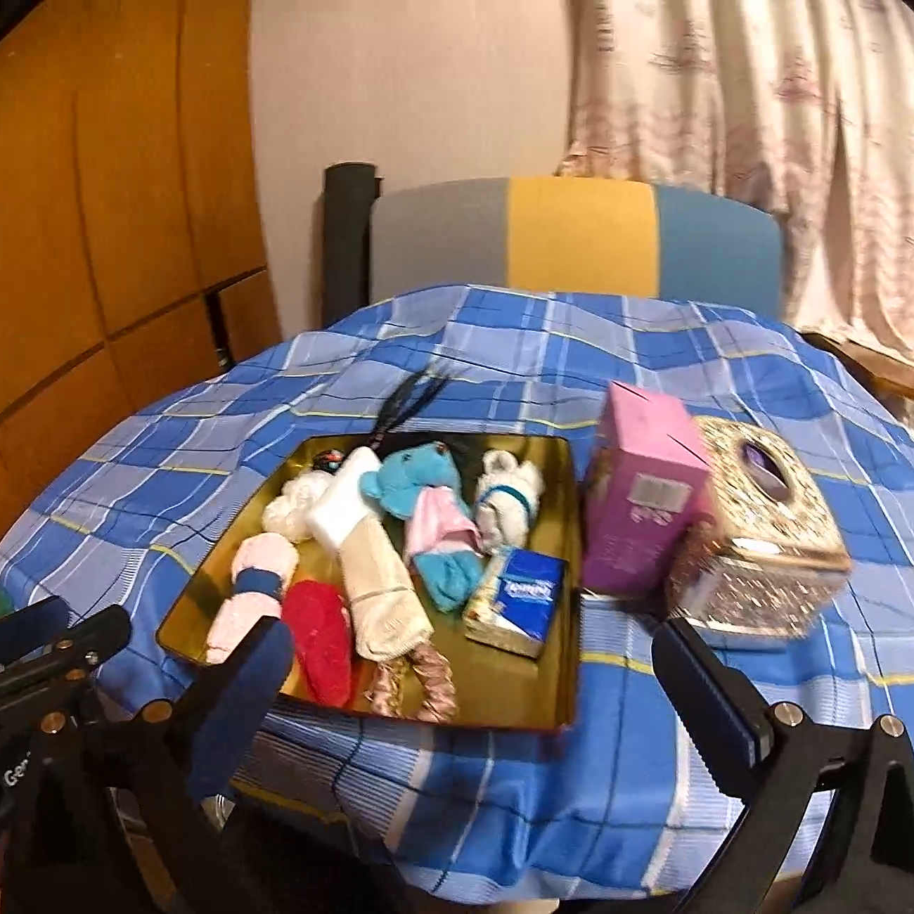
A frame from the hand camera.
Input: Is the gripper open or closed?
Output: It is open.
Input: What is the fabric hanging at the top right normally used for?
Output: It is a curtain, normally used to cover a window and block light.
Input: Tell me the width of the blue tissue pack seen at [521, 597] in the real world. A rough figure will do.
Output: About 53 mm
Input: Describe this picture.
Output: A robot gripper faces a surface covered with a blue plaid cloth, holding a gold tray of soft toys and small items beside a pink-purple box and a glittery gold box.
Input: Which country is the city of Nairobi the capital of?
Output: Nairobi is the capital of Kenya.
